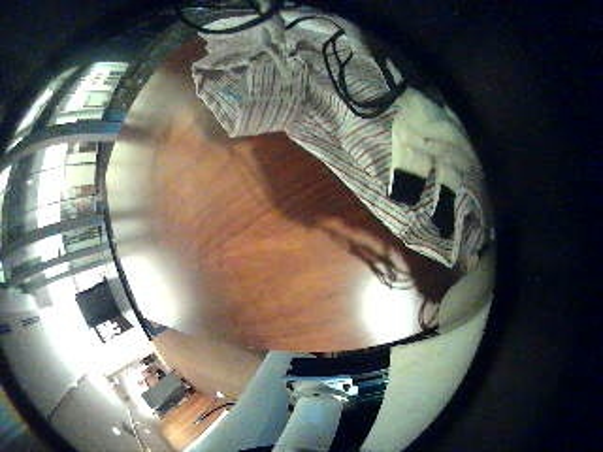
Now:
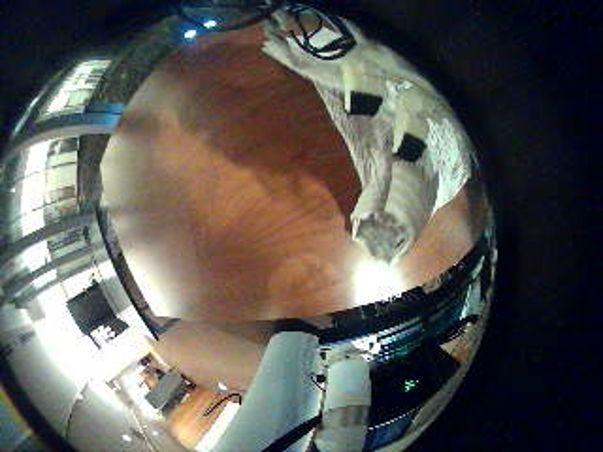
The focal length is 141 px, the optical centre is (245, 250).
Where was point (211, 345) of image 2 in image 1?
[212, 354]
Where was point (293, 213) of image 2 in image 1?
[224, 235]
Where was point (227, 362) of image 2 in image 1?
[225, 372]
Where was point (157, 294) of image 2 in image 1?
[143, 299]
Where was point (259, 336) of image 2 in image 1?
[259, 353]
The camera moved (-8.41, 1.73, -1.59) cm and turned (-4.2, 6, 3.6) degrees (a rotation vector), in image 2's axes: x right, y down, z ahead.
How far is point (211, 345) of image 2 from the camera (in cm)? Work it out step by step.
Match in image 1: (212, 354)
Lens distortion: too large to triangulate
Depth by eye: about 180.8 cm
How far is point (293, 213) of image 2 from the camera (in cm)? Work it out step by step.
Match in image 1: (224, 235)
Lens distortion: small
Corrected for the turn = (224, 235) rotated by (4.2, -6, -3.6) degrees = (207, 226)
Parallax in x = 207 - 293 = -86 px
Pixels from centre = 207 - 245 = -38 px
Depth = (focal length * move right - pixels from centre * move ahead) / parallax = (141 * (-8.41) - (-38) * (-1.59)) / (-86) = (-1185.81 - 60.42) / (-86) = -1246.23 / (-86) = 14.5 cm
